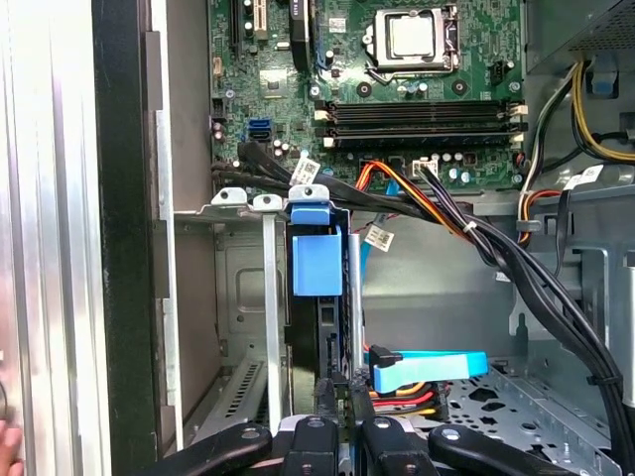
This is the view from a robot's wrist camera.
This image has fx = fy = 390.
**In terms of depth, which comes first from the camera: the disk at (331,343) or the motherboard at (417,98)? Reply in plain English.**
Of the disk at (331,343) and the motherboard at (417,98), the shallower in depth is the disk.

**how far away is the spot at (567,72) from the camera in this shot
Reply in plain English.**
The depth of the spot at (567,72) is 30.8 cm.

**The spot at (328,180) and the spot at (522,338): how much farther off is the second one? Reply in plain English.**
The depth gap between the spot at (328,180) and the farther spot at (522,338) is 8.8 cm.

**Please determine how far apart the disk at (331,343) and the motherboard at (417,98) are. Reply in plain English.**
The distance of the disk at (331,343) from the motherboard at (417,98) is about 21.7 cm.

